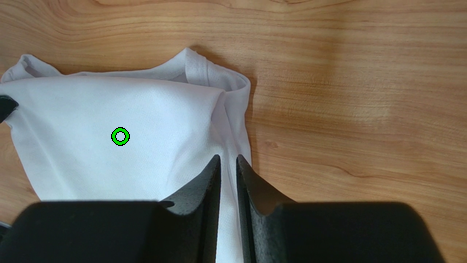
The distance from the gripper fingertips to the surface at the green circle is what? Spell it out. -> Ten centimetres
